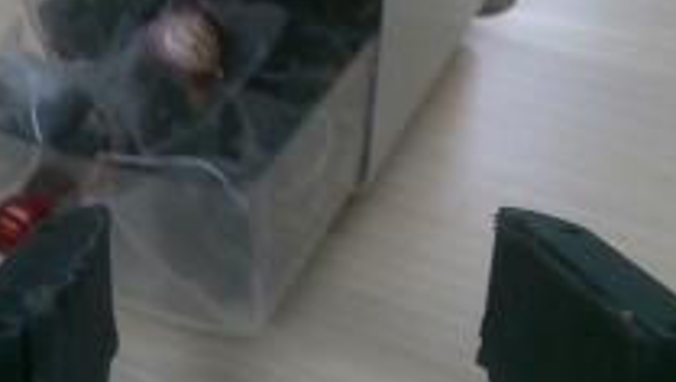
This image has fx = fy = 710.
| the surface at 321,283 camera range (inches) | 9.4 |
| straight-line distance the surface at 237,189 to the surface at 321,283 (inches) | 3.5 |
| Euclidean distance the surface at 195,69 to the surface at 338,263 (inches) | 3.6 |
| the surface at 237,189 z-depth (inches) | 6.2 |
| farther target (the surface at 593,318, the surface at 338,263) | surface at 338,263 |
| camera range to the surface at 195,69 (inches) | 7.3 |
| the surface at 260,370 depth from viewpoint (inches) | 8.4 |
